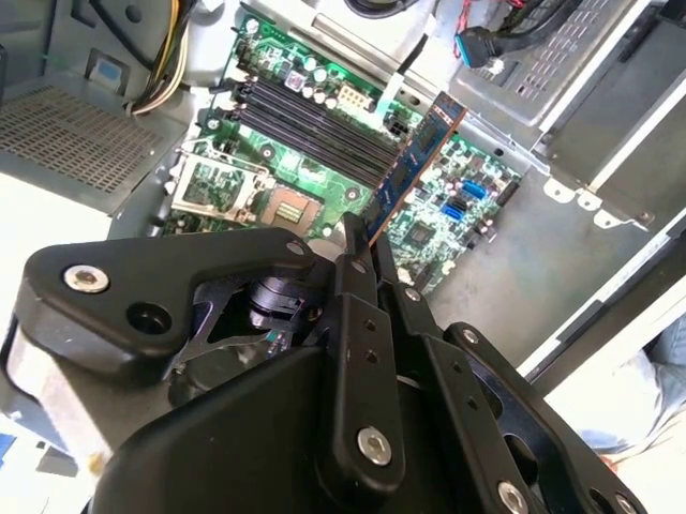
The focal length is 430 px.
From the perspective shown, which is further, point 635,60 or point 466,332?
point 635,60

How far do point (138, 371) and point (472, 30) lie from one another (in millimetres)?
267

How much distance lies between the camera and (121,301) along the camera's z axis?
0.070 metres

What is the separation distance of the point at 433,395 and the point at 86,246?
7.2 centimetres

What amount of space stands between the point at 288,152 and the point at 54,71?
16.7 cm

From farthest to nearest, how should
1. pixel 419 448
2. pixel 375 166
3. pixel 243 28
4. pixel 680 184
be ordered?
pixel 375 166
pixel 243 28
pixel 680 184
pixel 419 448

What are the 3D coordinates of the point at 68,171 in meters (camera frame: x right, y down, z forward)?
(-0.131, -0.040, 0.200)

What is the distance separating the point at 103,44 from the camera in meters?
0.285

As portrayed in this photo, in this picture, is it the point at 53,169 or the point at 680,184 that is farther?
the point at 680,184

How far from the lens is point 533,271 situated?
0.307m

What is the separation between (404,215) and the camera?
361 mm

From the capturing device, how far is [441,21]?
0.966ft

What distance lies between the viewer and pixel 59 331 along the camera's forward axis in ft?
0.212

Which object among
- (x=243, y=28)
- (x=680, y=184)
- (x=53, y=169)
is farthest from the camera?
(x=243, y=28)

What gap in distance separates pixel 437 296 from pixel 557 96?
9.29 inches

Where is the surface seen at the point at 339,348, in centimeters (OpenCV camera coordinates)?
(-0.1, 1.8, 8.3)

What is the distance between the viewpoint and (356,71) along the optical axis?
0.304m

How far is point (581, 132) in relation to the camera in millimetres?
319

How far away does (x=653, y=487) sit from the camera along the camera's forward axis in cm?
82.1

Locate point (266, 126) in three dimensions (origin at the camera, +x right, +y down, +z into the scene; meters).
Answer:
(-0.055, -0.094, 0.308)

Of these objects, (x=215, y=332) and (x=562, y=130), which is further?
(x=562, y=130)

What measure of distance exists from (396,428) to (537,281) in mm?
264
